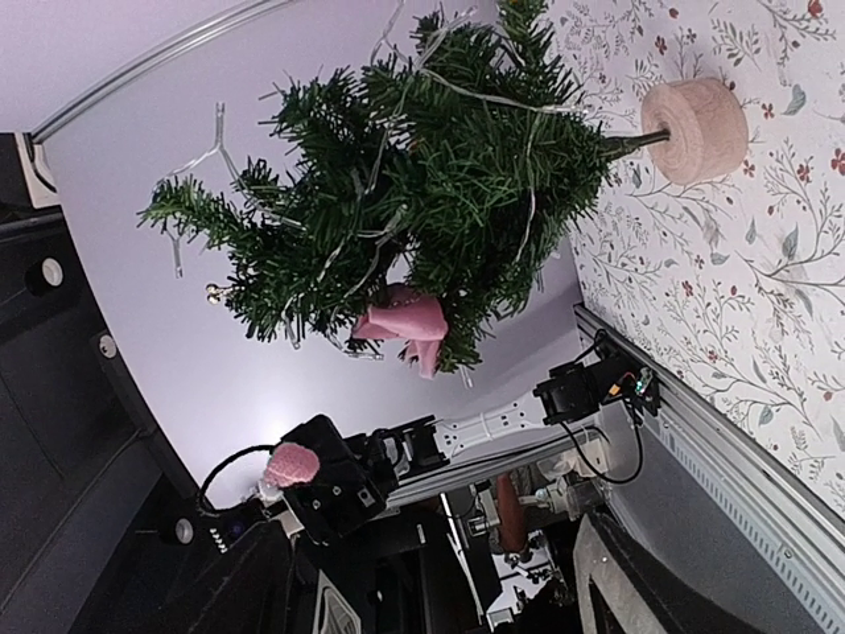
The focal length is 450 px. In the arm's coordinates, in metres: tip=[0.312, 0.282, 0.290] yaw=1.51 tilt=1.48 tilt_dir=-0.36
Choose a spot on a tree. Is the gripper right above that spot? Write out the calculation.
Tree: at (441, 164)
Going straight down, the gripper lands: right of the image
Gap right in the image ≈ -0.100 m
Gap up in the image ≈ -0.118 m
Image right, in the arm's axes = (cos(yaw), sin(yaw)) = (cos(1.51), sin(1.51)) = (0.061, 0.998)
Image up, in the arm's axes = (-sin(yaw), cos(yaw)) = (-0.998, 0.061)
Move = gap right · image right + gap up · image up = -0.100 · (0.061, 0.998) + (-0.118) · (-0.998, 0.061) = (0.112, -0.107) m
Target = tip + move = (0.312, 0.282) + (0.112, -0.107) = (0.424, 0.175) m
Distance to move = √(0.112² + (-0.107)²) = 0.155 m
Lined up (within 0.02 m)? 0.155 ≥ 0.02, so no
